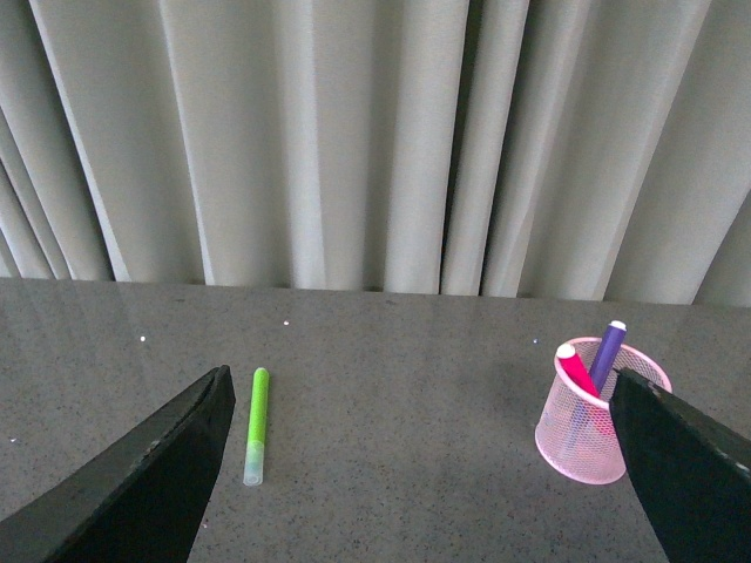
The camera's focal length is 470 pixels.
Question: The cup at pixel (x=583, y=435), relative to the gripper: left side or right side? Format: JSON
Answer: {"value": "right"}

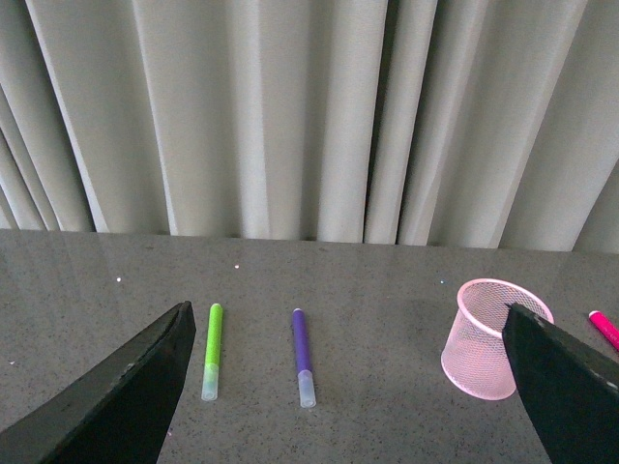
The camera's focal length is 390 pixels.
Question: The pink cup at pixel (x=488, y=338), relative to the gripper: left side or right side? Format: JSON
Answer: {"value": "right"}

